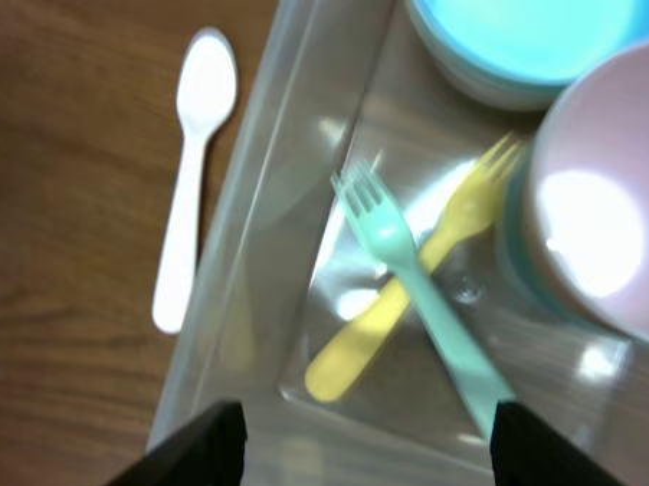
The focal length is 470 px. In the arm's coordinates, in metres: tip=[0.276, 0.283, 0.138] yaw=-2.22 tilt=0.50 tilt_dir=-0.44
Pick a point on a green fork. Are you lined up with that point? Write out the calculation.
Green fork: at (366, 199)
Spot straight below the gripper: (393, 342)
Error right in the image ≈ -0.014 m
Error up in the image ≈ 0.073 m
Image right, in the arm's axes = (cos(yaw), sin(yaw)) = (cos(-2.22), sin(-2.22)) = (-0.605, -0.797)
Image up, in the arm's axes = (-sin(yaw), cos(yaw)) = (0.797, -0.605)
Move = error right · image right + error up · image up = -0.014 · (-0.605, -0.797) + 0.073 · (0.797, -0.605) = (0.067, -0.033) m
Goal = tip + move = (0.276, 0.283) + (0.067, -0.033) = (0.343, 0.250) m
Length of the move = √(0.067² + (-0.033)²) = 0.075 m
Lined up (within 0.02 m)? 0.075 ≥ 0.02, so no
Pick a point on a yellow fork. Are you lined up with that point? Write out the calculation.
Yellow fork: at (343, 358)
Spot straight below the gripper: (393, 342)
Error right in the image ≈ -0.025 m
Error up in the image ≈ -0.007 m
Image right, in the arm's axes = (cos(yaw), sin(yaw)) = (cos(-2.22), sin(-2.22)) = (-0.605, -0.797)
Image up, in the arm's axes = (-sin(yaw), cos(yaw)) = (0.797, -0.605)
Move = error right · image right + error up · image up = -0.025 · (-0.605, -0.797) + (-0.007) · (0.797, -0.605) = (0.010, 0.024) m
Goal = tip + move = (0.276, 0.283) + (0.010, 0.024) = (0.286, 0.307) m
Length of the move = √(0.010² + 0.024²) = 0.026 m
Lined up (within 0.02 m)? 0.026 ≥ 0.02, so no
